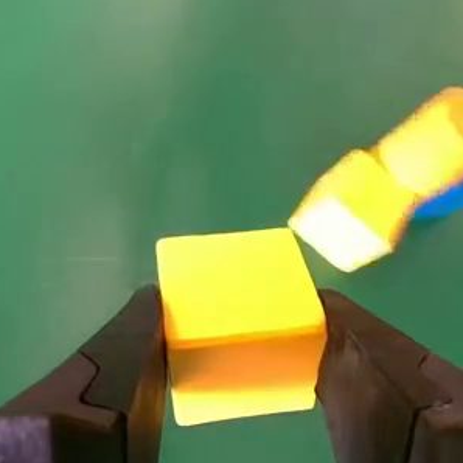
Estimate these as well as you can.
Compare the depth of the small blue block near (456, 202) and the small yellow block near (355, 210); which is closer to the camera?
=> I'd say the small yellow block.
